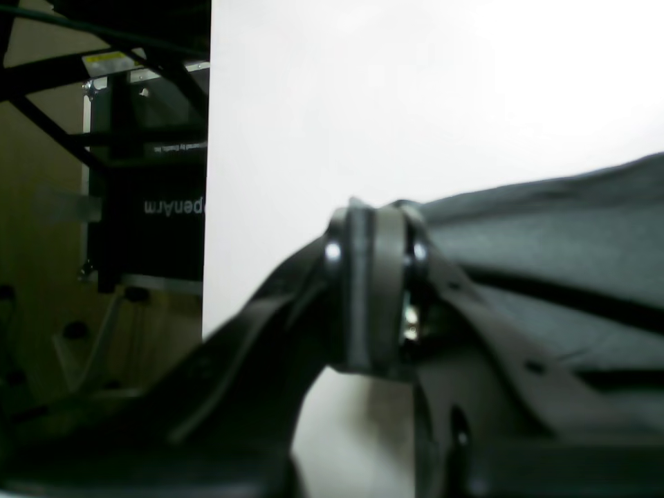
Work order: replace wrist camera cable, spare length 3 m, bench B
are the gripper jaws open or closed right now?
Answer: closed, or nearly so
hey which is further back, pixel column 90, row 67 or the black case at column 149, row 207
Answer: The black case at column 149, row 207
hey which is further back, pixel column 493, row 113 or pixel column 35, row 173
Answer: Pixel column 35, row 173
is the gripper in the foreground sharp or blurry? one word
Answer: Blurry
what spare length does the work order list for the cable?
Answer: The work order lists a spare length of 3 m.
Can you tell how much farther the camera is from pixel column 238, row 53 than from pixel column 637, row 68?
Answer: Around 11.6 centimetres
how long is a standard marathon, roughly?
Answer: about 42.2 km
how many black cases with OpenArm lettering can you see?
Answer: There is one.
